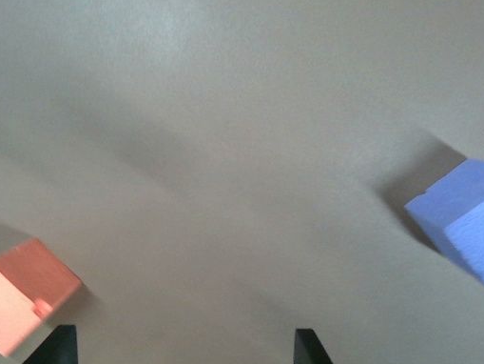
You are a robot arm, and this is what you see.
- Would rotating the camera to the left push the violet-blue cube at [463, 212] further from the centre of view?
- yes
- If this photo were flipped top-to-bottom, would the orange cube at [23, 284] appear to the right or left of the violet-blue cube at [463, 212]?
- left
